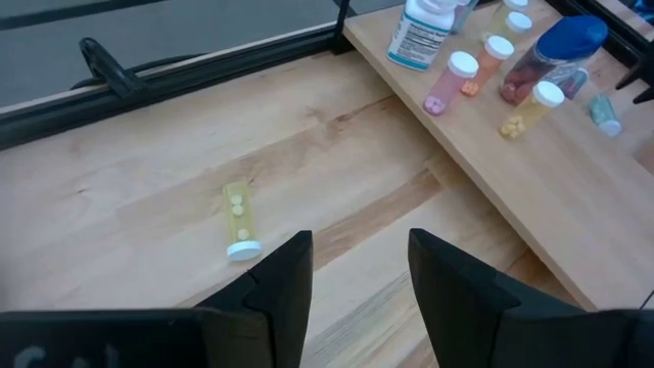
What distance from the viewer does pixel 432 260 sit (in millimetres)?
84

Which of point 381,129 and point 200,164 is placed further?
point 381,129

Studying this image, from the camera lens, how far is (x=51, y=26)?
1.390m

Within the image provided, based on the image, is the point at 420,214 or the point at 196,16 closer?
the point at 420,214

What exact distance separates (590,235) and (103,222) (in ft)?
1.414

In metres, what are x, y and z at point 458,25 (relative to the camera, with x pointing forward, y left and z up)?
(0.406, -0.158, 0.200)

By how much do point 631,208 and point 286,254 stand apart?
1.328 ft

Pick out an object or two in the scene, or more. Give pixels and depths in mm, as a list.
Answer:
- white labelled bottle [421,30]: 324 mm
- blue-capped bottle [557,56]: 311 mm
- shelf [531,194]: 316 mm
- yellow vial [238,217]: 290 mm

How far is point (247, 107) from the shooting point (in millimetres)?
351

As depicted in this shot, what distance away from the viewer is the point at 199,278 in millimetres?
263

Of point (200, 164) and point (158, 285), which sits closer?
point (158, 285)

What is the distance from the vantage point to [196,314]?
35mm

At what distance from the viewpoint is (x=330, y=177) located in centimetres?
33.2

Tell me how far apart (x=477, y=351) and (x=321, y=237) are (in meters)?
0.239

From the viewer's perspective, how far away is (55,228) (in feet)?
0.848

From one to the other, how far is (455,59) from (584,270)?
21.7 cm

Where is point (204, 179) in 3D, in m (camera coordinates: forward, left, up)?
(0.303, 0.115, 0.007)

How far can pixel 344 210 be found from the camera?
1.042 feet
